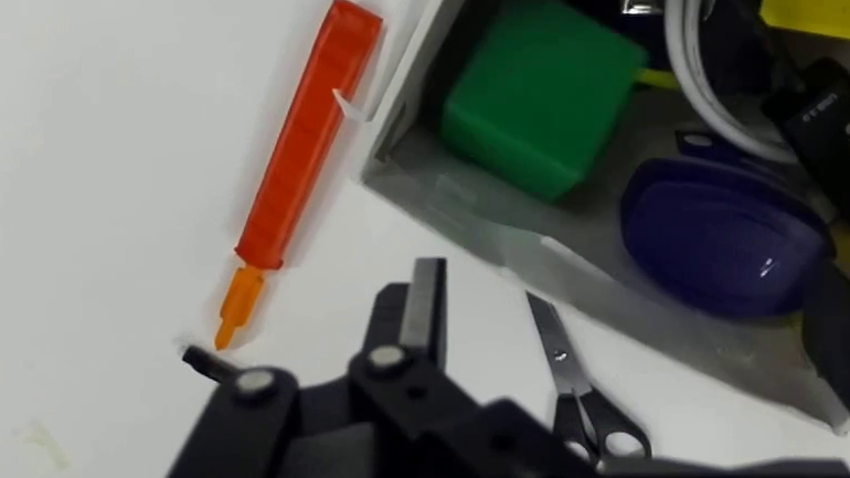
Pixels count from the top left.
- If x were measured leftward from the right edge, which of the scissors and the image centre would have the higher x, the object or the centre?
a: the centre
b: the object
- a: the centre
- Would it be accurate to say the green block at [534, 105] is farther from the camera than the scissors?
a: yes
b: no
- b: no
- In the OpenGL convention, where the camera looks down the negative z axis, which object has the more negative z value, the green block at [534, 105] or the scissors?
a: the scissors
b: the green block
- a: the scissors
